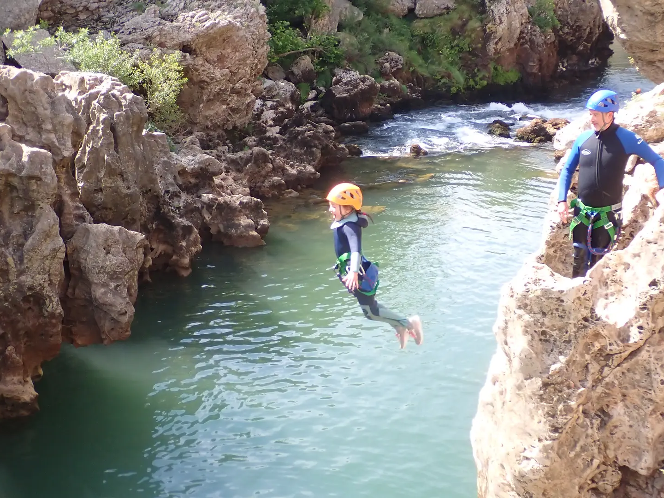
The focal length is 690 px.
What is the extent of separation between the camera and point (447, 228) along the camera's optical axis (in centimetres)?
1943

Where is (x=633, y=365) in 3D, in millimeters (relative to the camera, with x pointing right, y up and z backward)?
(2678, -1039, -6081)

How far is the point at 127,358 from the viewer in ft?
44.4

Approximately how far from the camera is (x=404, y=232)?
19446mm

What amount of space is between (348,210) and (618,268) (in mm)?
3673

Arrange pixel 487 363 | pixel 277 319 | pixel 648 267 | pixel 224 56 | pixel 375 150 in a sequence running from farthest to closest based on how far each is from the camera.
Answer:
pixel 375 150
pixel 224 56
pixel 277 319
pixel 487 363
pixel 648 267

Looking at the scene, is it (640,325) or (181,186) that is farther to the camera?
(181,186)

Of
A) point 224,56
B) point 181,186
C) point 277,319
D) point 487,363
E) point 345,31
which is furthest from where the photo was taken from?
point 345,31

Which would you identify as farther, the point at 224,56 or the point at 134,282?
the point at 224,56

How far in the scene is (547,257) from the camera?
316 inches

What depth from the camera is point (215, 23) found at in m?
22.9

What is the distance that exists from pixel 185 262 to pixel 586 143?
11.5 meters

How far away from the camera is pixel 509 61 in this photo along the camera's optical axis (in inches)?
1589

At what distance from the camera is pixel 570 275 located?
26.1 ft

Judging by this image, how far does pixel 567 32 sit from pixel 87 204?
3742cm

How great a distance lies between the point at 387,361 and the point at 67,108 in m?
7.42

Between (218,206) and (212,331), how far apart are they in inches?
218

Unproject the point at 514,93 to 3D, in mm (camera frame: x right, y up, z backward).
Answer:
(10679, 9065, -39996)

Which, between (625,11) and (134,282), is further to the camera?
(625,11)

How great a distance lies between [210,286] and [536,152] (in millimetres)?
16401

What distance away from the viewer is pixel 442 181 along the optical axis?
79.9 feet

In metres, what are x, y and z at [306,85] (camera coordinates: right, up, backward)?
(-1.20, 7.75, -32.60)

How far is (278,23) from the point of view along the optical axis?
32.9m
